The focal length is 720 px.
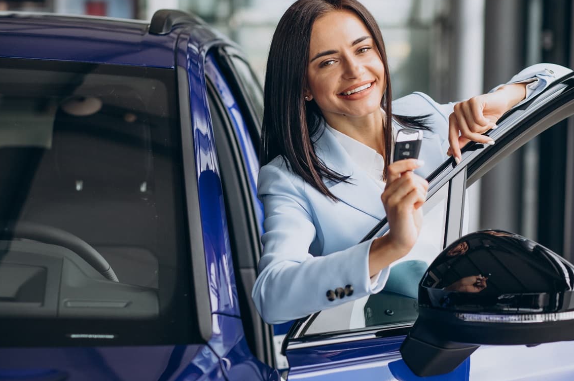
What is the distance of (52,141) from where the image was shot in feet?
5.82

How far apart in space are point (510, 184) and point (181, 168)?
15.0 feet

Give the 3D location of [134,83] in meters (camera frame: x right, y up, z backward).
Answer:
(-0.33, 0.23, -1.57)

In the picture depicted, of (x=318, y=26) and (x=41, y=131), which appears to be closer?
(x=318, y=26)

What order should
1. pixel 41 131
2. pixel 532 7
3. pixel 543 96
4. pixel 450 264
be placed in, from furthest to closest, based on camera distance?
pixel 532 7, pixel 41 131, pixel 543 96, pixel 450 264

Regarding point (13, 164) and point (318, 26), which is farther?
point (13, 164)

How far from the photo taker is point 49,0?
353 inches

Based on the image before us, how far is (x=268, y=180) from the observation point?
1408 mm

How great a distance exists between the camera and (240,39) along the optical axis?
31.9 feet

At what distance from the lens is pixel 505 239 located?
1068mm

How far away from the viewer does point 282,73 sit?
4.57 ft

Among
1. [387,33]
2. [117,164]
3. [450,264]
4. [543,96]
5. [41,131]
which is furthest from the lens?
[387,33]

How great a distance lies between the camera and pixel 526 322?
1008mm

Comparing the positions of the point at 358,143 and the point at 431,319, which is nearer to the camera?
the point at 431,319

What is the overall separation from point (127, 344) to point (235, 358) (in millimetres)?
180

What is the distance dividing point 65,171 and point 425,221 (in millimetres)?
850

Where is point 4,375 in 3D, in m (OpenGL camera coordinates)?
(-0.42, -0.27, -1.08)

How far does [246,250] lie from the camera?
175cm

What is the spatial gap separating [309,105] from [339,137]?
99 mm

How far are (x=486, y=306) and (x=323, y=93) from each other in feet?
1.80

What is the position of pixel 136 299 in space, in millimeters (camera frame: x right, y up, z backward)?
(-270, -196, -1300)

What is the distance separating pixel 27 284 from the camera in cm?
133

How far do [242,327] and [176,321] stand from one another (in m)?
0.17
